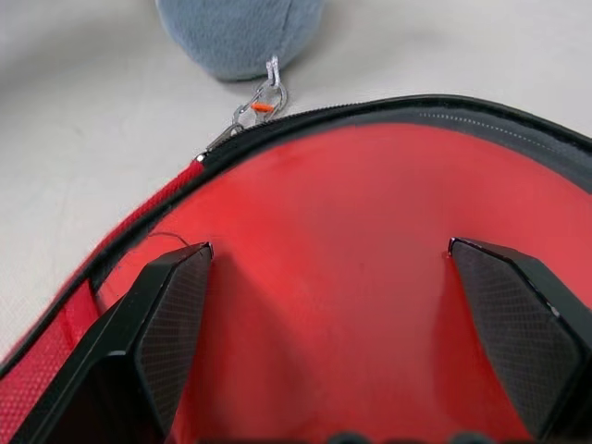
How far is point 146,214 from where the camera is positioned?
114 mm

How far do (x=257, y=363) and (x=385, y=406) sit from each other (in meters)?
0.033

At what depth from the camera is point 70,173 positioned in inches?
5.98

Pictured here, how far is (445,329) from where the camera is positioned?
9.4 cm

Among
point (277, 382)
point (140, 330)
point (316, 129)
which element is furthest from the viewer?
point (316, 129)

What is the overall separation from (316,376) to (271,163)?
6.4cm

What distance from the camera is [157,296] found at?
6.9 centimetres

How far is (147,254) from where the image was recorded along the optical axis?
105mm

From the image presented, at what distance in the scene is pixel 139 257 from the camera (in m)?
0.105

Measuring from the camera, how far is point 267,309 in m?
0.099

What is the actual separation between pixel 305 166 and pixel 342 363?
5.7 centimetres

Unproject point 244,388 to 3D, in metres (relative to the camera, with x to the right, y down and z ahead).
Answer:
(-0.011, 0.041, 0.089)

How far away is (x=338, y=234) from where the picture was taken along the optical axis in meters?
0.101

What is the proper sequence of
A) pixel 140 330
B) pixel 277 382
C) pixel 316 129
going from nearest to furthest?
pixel 140 330 → pixel 277 382 → pixel 316 129

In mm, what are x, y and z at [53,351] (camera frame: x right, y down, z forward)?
(-60, 33, 91)

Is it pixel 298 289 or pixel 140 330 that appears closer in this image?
pixel 140 330

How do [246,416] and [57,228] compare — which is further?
[57,228]

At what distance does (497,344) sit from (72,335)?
0.103 m

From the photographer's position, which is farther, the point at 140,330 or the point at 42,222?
the point at 42,222

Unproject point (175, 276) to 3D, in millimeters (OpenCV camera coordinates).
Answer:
(-24, 11, 75)

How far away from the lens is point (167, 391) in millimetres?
69

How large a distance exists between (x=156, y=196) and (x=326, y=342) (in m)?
0.071

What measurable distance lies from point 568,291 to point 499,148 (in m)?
0.063
